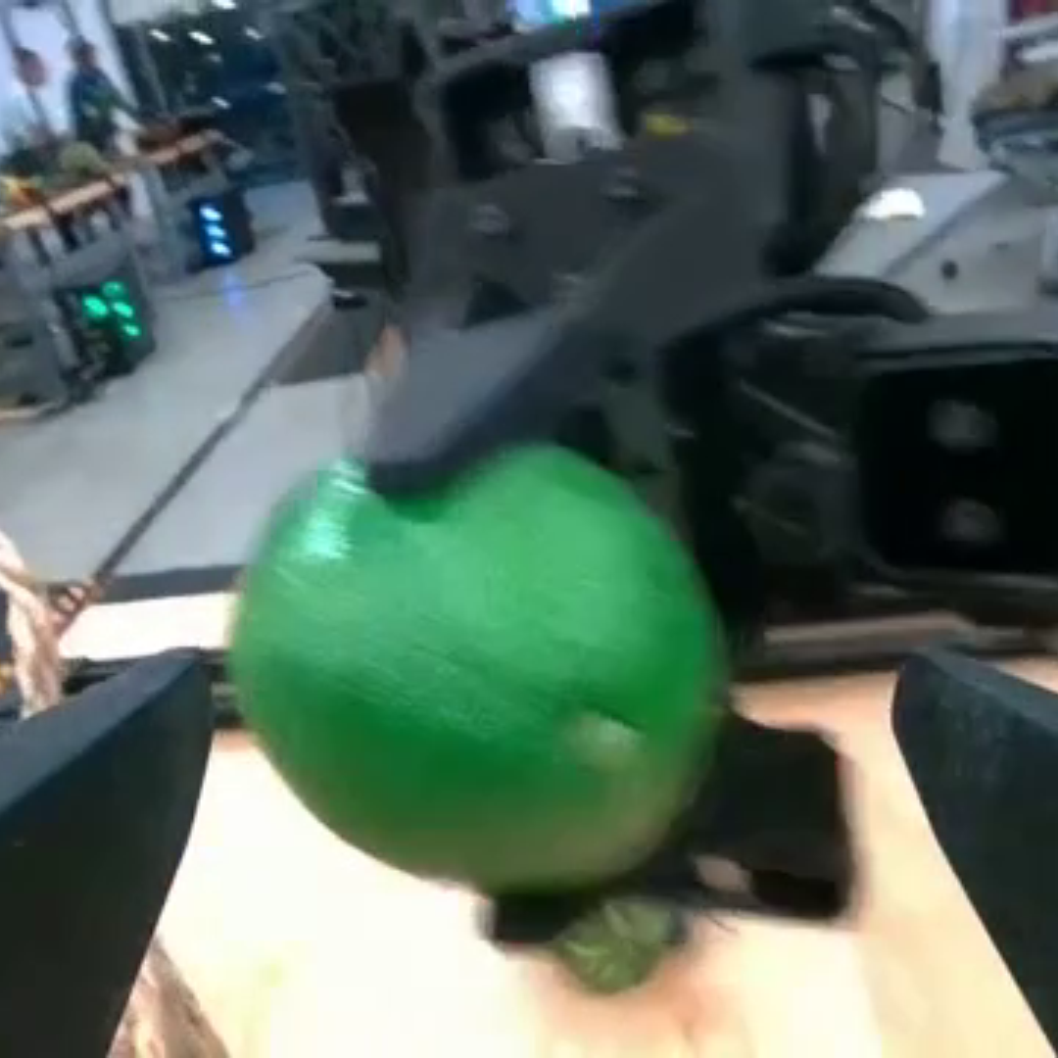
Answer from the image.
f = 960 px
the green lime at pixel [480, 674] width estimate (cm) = 6.5
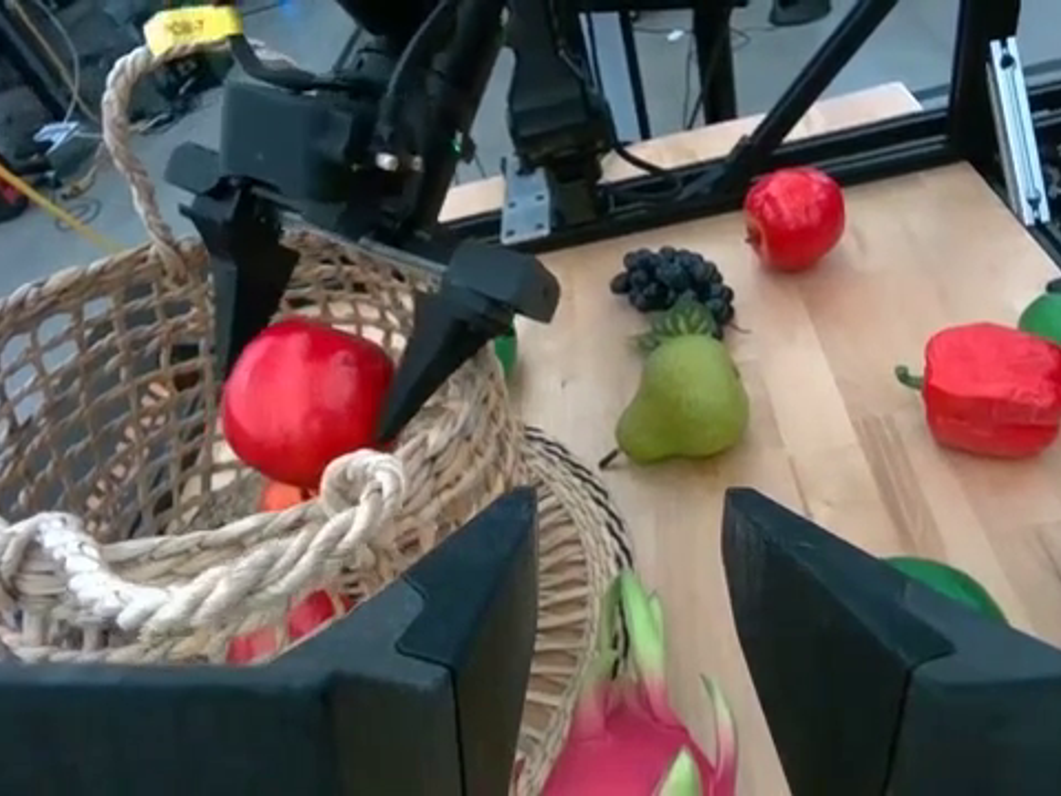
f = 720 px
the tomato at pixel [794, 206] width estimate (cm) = 7.6
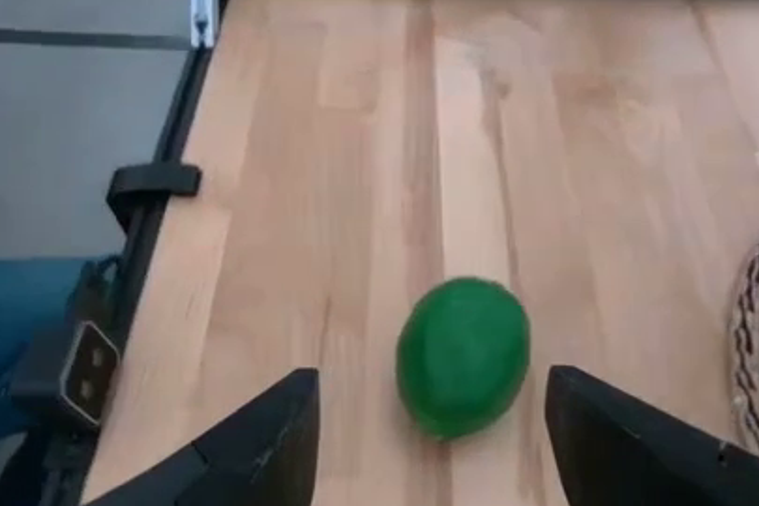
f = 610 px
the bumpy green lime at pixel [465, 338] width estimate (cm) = 6.5
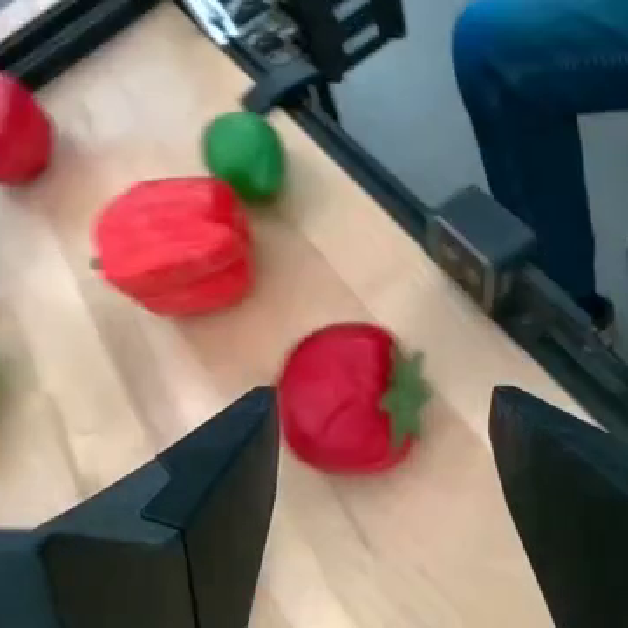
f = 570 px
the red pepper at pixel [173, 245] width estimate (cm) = 7.9
